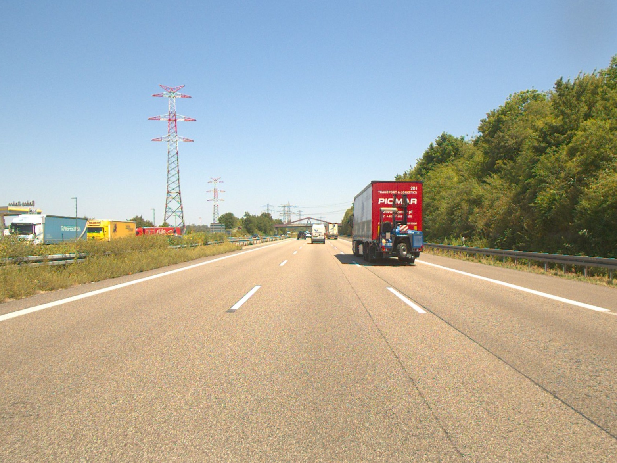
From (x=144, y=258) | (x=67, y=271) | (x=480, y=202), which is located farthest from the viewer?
(x=480, y=202)

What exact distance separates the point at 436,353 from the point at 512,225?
33627 mm

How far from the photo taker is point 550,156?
120 feet

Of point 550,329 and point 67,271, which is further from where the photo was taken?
point 67,271

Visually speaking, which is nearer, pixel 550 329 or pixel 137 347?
pixel 137 347

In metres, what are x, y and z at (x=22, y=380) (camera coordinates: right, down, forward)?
(-2.91, 1.45, 6.63)

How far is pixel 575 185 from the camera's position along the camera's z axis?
31639mm

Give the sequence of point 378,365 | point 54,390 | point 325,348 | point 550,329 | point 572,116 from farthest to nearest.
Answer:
point 572,116 > point 550,329 > point 325,348 > point 378,365 > point 54,390

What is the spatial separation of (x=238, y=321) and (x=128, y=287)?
7832mm

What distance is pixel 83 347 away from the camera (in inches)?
338

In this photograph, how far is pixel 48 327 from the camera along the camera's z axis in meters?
10.4

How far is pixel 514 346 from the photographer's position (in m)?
8.78

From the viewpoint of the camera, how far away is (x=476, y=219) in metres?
49.3

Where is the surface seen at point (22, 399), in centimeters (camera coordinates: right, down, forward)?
(-262, 146, 596)

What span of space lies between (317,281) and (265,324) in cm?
977

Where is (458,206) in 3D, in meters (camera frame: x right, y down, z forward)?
(12.96, -2.01, 54.89)

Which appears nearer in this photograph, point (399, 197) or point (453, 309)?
point (453, 309)

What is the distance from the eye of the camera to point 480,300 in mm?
14749

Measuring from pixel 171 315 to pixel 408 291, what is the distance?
7.28 metres

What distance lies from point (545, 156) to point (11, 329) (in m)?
32.7

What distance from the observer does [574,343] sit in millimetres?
8943

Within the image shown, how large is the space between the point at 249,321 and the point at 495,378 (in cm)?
526

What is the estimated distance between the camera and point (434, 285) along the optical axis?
19.1 m
